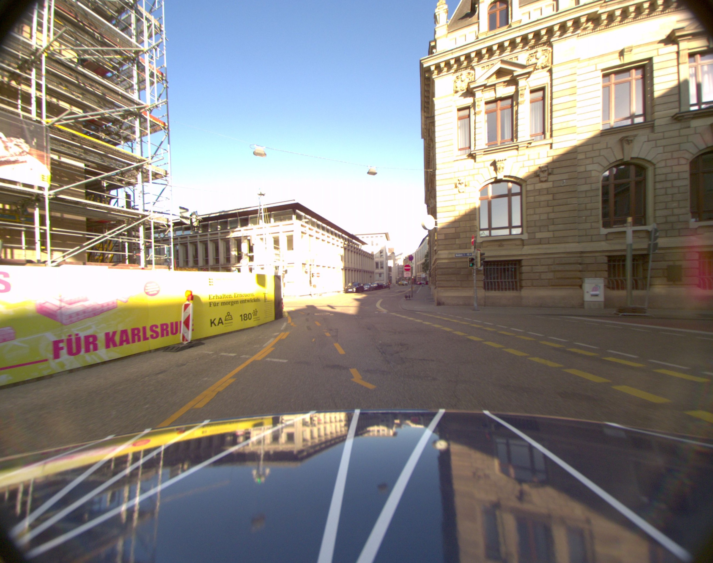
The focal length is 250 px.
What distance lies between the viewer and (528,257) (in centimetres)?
1401

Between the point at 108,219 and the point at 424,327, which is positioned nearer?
the point at 424,327

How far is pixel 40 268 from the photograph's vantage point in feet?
22.5

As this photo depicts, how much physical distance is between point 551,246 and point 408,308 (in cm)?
836

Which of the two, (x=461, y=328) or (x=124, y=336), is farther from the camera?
(x=461, y=328)

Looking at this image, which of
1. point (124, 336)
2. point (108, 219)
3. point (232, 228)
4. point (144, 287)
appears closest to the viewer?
point (124, 336)

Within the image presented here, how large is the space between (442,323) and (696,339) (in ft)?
21.5

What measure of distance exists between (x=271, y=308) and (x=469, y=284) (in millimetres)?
11400

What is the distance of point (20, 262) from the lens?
8.16 m

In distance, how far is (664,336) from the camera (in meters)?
7.08

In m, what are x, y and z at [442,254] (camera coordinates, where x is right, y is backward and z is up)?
(5.25, -15.53, 1.82)

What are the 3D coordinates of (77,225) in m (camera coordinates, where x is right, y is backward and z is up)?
(-10.46, -9.36, 2.19)

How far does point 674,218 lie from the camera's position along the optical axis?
12058mm

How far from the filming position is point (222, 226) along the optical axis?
39.9 metres

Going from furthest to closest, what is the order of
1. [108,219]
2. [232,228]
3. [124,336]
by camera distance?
[232,228], [108,219], [124,336]

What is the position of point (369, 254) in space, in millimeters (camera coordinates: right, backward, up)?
(3024, -62795, 7465)

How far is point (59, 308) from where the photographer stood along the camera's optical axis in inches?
185

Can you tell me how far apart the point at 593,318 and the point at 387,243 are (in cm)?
6849

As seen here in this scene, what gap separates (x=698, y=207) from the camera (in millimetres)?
12021

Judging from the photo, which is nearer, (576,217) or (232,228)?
(576,217)

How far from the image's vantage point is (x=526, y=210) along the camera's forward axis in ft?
46.5

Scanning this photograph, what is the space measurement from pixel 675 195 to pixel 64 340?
22.7m

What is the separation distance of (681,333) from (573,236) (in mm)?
7084
